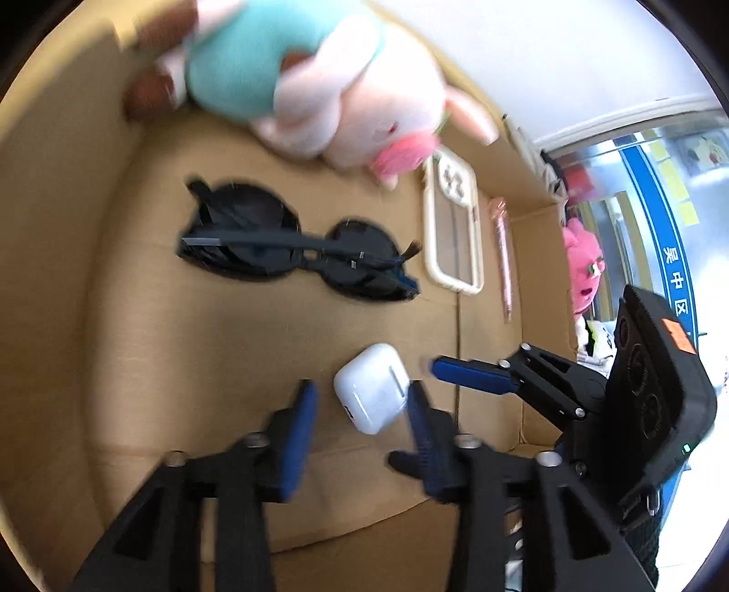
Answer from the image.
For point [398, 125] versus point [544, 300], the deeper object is point [544, 300].
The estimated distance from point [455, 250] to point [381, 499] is 8.4 inches.
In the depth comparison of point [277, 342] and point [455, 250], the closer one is point [277, 342].
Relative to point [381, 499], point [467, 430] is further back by 2.6 inches.
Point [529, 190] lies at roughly 11.9 inches from the camera.
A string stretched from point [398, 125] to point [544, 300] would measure 11.5 inches.
